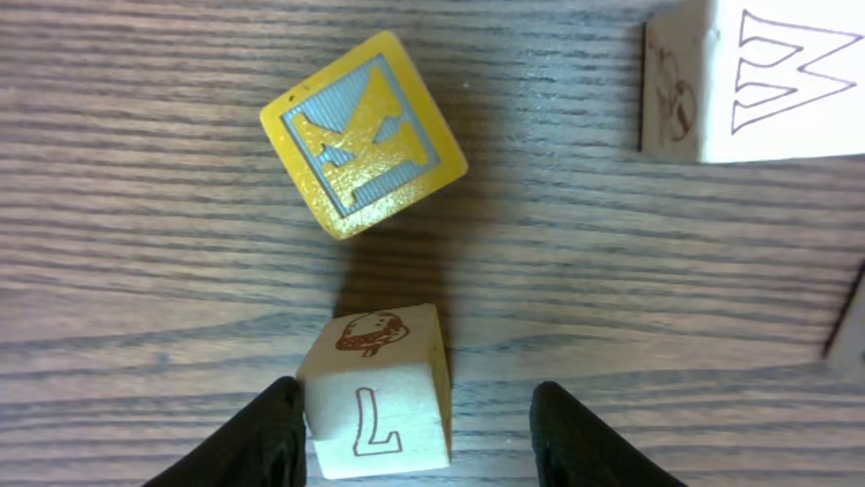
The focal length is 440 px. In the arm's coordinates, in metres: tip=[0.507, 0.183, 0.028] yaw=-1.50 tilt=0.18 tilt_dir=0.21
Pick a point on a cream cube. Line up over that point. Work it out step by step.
Cream cube: pixel (754, 80)
Spot straight below the gripper: (427, 402)
Error right in the image ≈ 0.058 m
Error up in the image ≈ 0.066 m
Image right, in the arm's axes = (cos(yaw), sin(yaw)) = (cos(-1.50), sin(-1.50)) = (0.071, -0.997)
Image up, in the arm's axes = (-sin(yaw), cos(yaw)) = (0.997, 0.071)
Move = error right · image right + error up · image up = 0.058 · (0.071, -0.997) + 0.066 · (0.997, 0.071) = (0.070, -0.053) m
Goal = tip + move = (0.507, 0.183) + (0.070, -0.053) = (0.577, 0.130) m
Length of the move = √(0.070² + (-0.053)²) = 0.088 m
Lined up already (within 0.02 m)? 0.088 ≥ 0.02, so no
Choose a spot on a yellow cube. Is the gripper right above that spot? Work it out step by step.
Yellow cube: pixel (356, 126)
Spot straight below the gripper: (427, 402)
Error right in the image ≈ -0.013 m
Error up in the image ≈ 0.058 m
Image right, in the arm's axes = (cos(yaw), sin(yaw)) = (cos(-1.50), sin(-1.50)) = (0.071, -0.997)
Image up, in the arm's axes = (-sin(yaw), cos(yaw)) = (0.997, 0.071)
Move = error right · image right + error up · image up = -0.013 · (0.071, -0.997) + 0.058 · (0.997, 0.071) = (0.057, 0.017) m
Goal = tip + move = (0.507, 0.183) + (0.057, 0.017) = (0.564, 0.200) m
Length of the move = √(0.057² + 0.017²) = 0.059 m
Lined up (within 0.02 m)? 0.059 ≥ 0.02, so no
